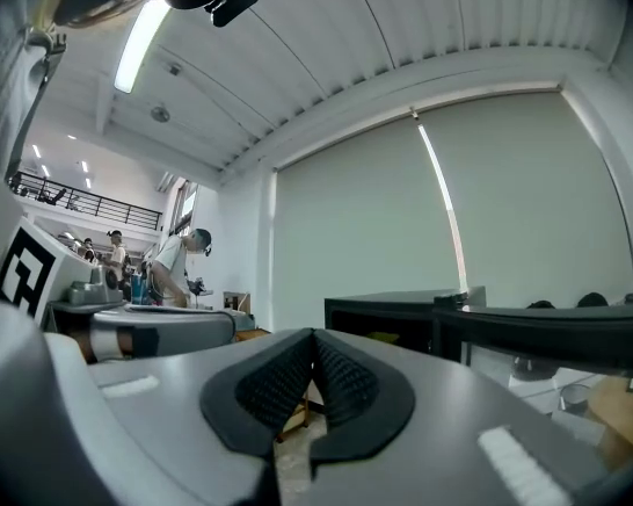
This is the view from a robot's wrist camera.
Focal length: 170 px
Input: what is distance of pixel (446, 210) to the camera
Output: approximately 1.08 metres
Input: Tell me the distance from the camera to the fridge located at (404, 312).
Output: approximately 0.30 metres
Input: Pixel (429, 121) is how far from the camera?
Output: approximately 1.16 metres
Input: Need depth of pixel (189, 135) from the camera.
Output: approximately 1.67 metres
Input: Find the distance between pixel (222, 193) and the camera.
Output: approximately 2.52 metres
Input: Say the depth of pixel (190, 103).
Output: approximately 1.25 metres
